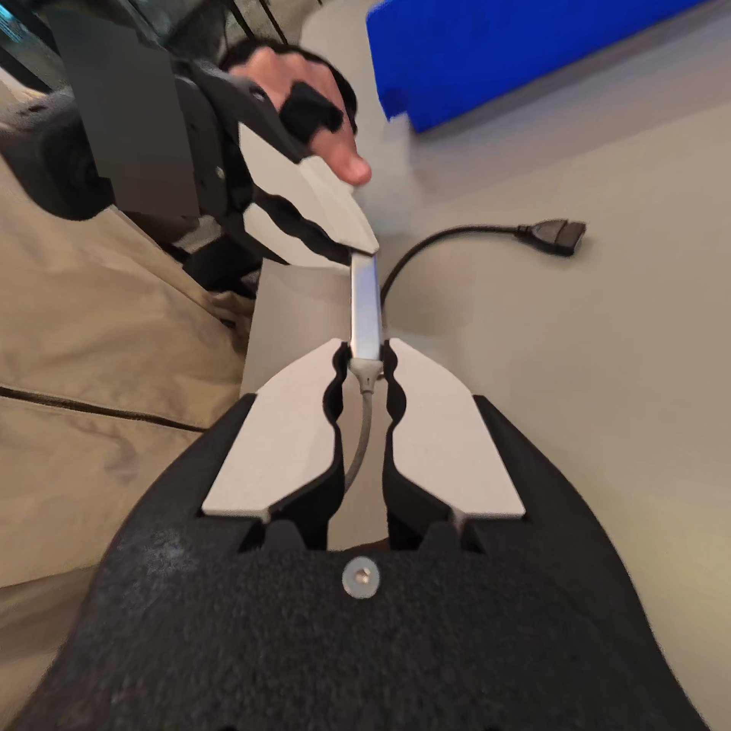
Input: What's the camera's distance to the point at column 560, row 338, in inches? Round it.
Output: The depth is 7 inches.
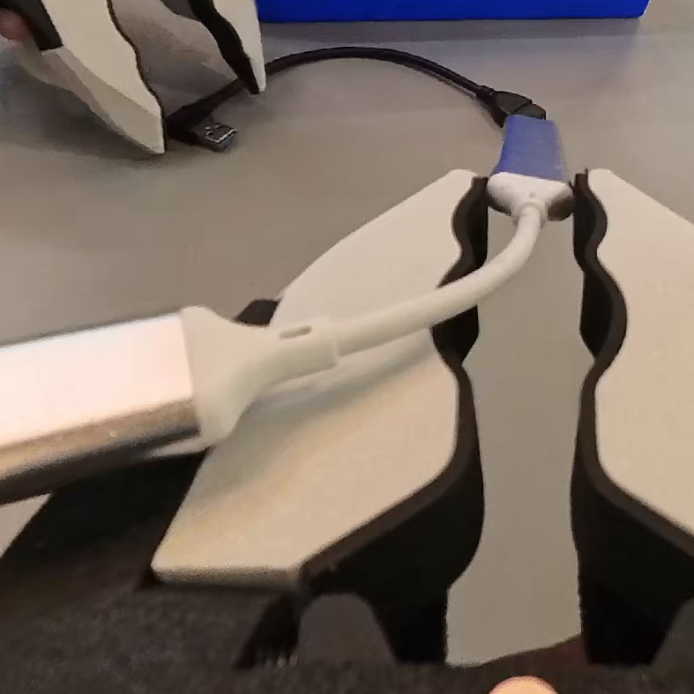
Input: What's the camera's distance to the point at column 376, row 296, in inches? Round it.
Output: The depth is 4 inches.
